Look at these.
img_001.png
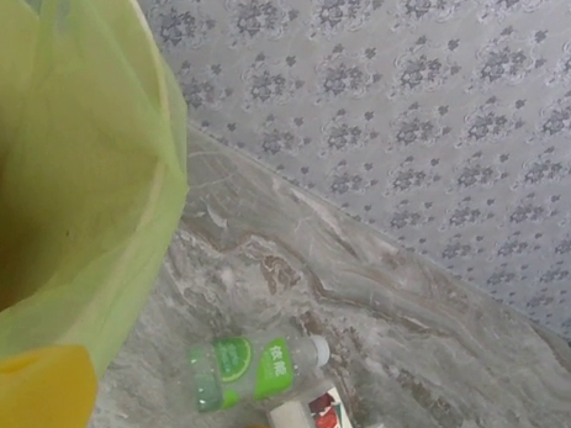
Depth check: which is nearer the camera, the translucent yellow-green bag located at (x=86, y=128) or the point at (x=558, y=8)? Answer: the translucent yellow-green bag located at (x=86, y=128)
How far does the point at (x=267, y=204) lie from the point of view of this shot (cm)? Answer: approximately 61.2 cm
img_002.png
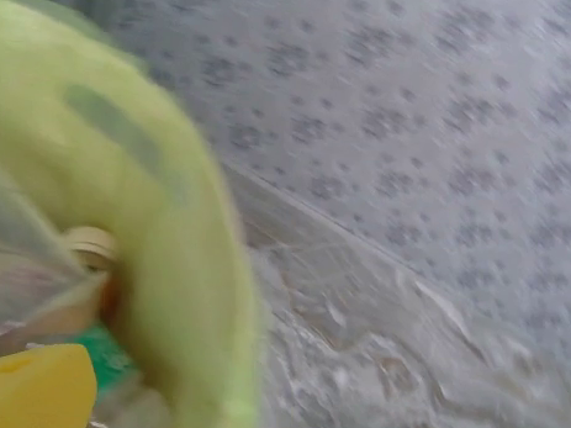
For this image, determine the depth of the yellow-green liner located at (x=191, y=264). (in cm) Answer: approximately 21.6 cm
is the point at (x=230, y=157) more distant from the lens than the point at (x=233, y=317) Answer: yes
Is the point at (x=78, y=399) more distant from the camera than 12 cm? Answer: no
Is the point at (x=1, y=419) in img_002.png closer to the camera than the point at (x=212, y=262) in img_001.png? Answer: yes
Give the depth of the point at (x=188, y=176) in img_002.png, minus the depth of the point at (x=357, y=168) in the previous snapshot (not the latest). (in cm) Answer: -42.7 cm
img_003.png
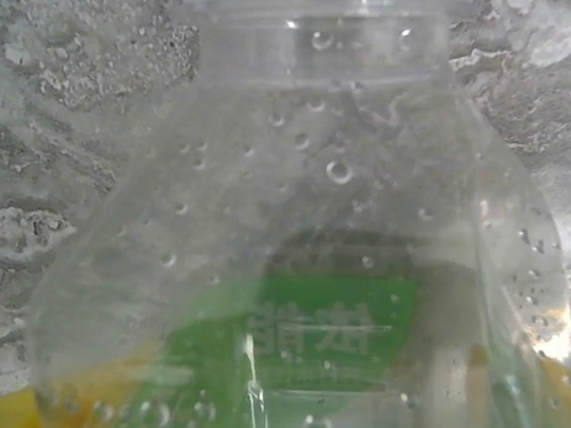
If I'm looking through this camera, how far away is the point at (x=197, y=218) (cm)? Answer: approximately 9.7 cm
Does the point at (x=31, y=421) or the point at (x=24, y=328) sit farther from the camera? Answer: the point at (x=24, y=328)
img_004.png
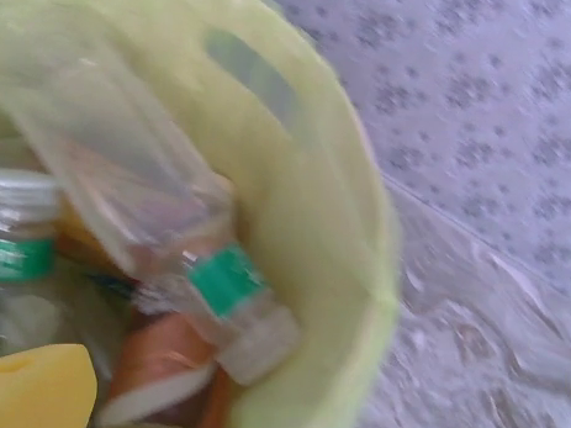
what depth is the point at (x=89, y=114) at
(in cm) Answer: approximately 26.8 cm
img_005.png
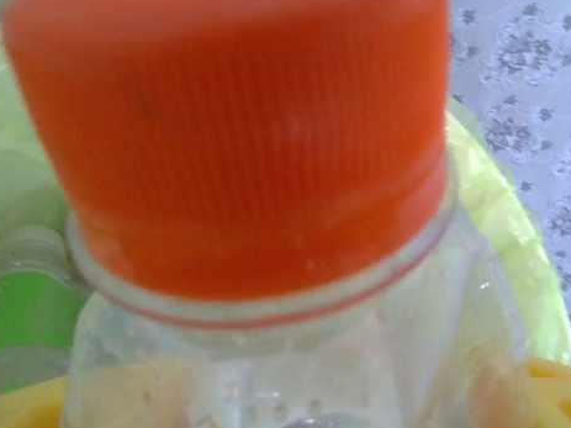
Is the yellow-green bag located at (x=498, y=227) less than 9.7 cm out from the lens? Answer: no
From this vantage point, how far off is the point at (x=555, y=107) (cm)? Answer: approximately 41.8 cm
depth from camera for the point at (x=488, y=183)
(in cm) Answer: approximately 22.1 cm
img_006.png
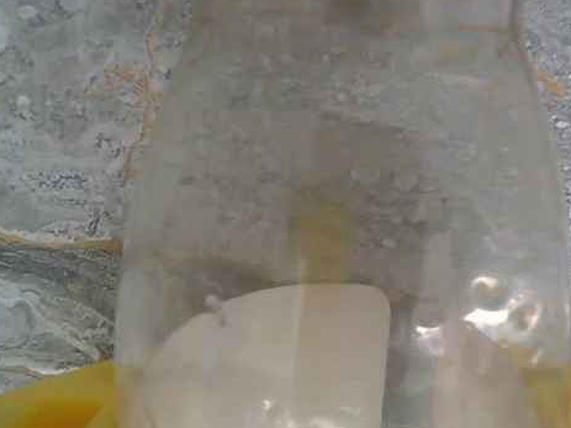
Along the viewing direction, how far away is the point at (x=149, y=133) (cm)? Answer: approximately 8.6 cm
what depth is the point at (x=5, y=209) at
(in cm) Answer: approximately 9.0 cm
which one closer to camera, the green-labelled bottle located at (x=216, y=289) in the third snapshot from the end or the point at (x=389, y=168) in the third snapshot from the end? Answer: the green-labelled bottle located at (x=216, y=289) in the third snapshot from the end
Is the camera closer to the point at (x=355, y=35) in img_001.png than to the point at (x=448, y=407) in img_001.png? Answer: yes
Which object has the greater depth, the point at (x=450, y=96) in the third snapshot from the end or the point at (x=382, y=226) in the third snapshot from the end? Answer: the point at (x=450, y=96) in the third snapshot from the end
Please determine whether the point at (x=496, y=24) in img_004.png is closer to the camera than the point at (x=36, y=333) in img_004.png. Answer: no
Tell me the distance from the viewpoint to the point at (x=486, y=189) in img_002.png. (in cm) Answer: approximately 50.6 cm
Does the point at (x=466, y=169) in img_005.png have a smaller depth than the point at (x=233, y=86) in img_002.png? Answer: yes
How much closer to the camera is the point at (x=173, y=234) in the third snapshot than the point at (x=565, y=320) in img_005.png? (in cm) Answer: 10.8 cm
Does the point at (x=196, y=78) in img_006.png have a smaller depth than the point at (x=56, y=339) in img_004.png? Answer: yes
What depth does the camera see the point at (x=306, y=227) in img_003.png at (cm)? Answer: approximately 9.5 cm
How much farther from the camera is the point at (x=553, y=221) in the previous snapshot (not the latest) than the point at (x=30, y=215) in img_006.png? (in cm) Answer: 39.8 cm
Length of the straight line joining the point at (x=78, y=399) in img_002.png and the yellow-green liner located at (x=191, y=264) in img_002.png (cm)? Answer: approximately 12.2 cm
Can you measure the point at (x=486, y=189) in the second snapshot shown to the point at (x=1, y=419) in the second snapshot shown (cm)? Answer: approximately 50.6 cm
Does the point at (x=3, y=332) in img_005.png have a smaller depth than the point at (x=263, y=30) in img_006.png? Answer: no
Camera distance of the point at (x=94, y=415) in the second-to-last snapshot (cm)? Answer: approximately 6.8 cm
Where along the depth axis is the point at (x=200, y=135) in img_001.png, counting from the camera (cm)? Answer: approximately 60.2 cm
